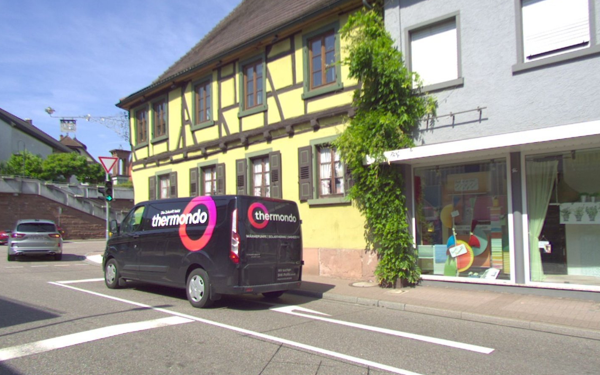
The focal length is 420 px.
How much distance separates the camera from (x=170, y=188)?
16.2 metres

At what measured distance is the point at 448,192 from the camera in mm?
9336

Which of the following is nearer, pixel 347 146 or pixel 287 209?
pixel 287 209

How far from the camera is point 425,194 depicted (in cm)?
983

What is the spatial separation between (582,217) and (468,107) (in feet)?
9.24

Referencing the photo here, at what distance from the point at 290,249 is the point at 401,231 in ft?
9.59

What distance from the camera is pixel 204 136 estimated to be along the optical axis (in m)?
14.2

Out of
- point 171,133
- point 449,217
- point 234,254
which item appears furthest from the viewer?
point 171,133

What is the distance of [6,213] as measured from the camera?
1393 inches

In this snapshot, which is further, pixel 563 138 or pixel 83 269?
pixel 83 269

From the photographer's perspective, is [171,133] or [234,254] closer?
[234,254]

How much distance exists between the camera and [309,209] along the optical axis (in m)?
7.43

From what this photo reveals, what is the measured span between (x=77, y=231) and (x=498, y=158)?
40.1 m

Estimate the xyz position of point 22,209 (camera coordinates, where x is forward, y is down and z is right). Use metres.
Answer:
(36.66, 1.89, -23.94)

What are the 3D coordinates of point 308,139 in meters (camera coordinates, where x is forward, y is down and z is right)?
(11.18, -1.22, 0.23)

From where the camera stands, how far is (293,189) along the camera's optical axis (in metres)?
11.5

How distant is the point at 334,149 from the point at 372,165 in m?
1.59

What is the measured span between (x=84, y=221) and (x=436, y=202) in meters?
38.9

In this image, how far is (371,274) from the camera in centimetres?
971

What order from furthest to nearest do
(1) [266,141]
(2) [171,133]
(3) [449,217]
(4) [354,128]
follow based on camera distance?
(2) [171,133], (1) [266,141], (4) [354,128], (3) [449,217]

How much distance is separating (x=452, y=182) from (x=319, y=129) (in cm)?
353

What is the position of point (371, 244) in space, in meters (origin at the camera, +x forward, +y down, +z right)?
(9.78, 1.29, 1.67)

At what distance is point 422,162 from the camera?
359 inches
